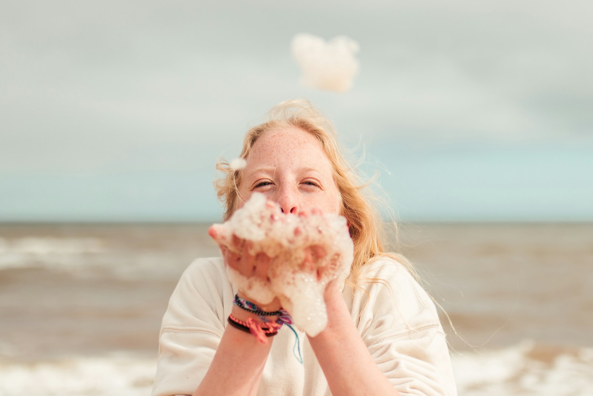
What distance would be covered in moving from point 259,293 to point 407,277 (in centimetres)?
111

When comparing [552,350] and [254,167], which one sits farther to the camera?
[552,350]

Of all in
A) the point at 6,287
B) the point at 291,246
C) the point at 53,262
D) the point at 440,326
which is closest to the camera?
the point at 291,246

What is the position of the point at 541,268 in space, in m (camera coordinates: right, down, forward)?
(6.72, 1.93, 13.70)

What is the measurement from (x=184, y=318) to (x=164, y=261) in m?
14.3

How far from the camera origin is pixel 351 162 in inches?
108

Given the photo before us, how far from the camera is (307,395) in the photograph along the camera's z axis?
7.04ft

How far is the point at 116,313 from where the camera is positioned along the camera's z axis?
28.6 ft

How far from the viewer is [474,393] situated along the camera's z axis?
16.4 feet

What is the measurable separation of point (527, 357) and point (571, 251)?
14.0 m

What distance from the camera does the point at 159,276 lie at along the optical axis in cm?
1289

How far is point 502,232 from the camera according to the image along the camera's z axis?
37.2 m

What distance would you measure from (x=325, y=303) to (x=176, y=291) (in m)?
1.01

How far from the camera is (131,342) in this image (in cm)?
685

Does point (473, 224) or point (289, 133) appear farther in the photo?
point (473, 224)

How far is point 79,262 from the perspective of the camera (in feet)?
52.1

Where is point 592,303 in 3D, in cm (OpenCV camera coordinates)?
(540, 191, 909)

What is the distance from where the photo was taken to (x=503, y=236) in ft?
96.5

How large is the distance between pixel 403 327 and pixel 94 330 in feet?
21.5

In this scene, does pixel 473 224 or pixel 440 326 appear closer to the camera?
pixel 440 326

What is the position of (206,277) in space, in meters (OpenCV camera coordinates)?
(-0.42, 0.37, 2.35)

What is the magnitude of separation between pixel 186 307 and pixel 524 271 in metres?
12.8

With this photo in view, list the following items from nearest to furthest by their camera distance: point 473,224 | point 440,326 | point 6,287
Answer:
point 440,326 < point 6,287 < point 473,224
